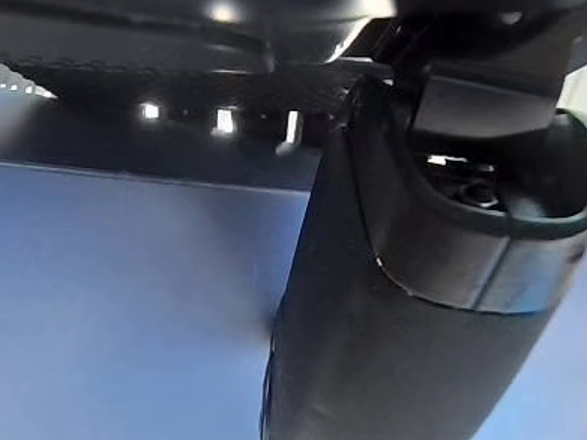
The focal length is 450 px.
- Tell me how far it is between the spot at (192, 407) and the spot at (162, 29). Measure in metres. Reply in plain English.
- About 0.105 m, straight-line.
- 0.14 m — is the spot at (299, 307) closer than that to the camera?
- Yes
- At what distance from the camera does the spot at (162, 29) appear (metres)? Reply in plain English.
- Estimated at 0.053 m.
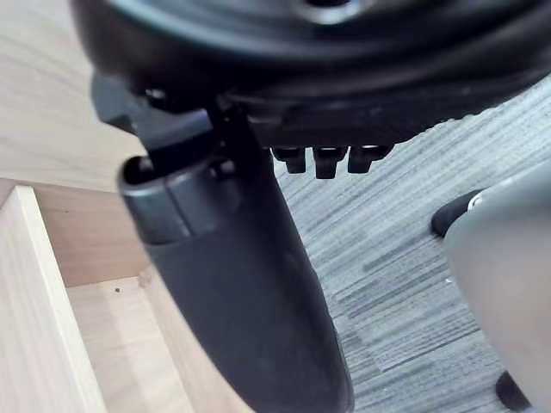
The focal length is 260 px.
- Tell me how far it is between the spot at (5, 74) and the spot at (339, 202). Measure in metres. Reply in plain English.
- About 0.557 m, straight-line.
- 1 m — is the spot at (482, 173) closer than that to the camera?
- Yes
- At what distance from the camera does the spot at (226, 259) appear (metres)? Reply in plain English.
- Estimated at 0.052 m.
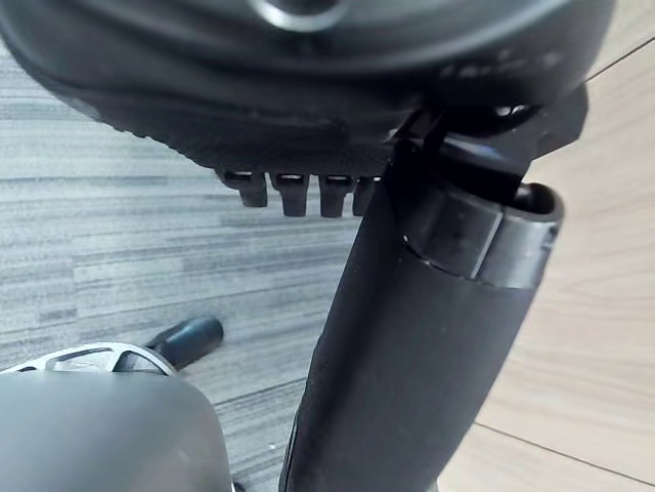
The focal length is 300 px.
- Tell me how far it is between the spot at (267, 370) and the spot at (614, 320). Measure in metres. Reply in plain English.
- About 0.536 m, straight-line.
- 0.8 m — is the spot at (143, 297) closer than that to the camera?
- Yes
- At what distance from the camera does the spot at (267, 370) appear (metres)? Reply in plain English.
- Estimated at 0.591 m.
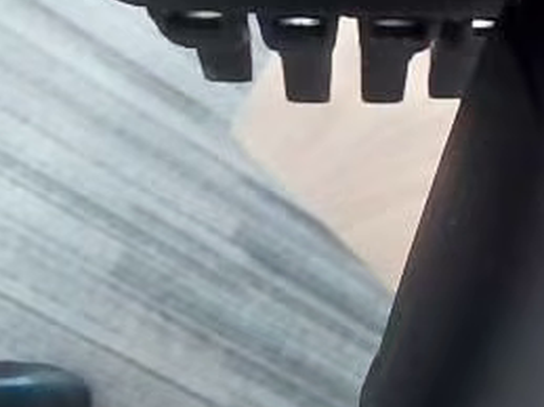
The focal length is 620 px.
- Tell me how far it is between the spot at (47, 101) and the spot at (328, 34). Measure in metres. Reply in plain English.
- About 0.554 m, straight-line.
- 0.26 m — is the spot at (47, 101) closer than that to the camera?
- No
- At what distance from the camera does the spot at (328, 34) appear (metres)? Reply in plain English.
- Estimated at 0.120 m.
